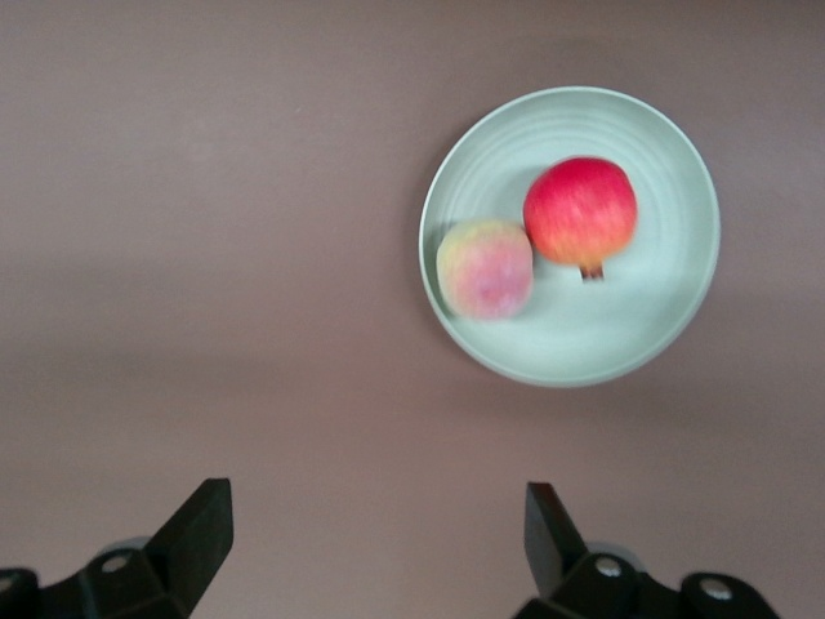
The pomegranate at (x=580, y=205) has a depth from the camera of 334 millimetres.
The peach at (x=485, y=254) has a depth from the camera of 349 millimetres.
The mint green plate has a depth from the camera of 410 millimetres.
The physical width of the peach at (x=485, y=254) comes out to 67 millimetres.
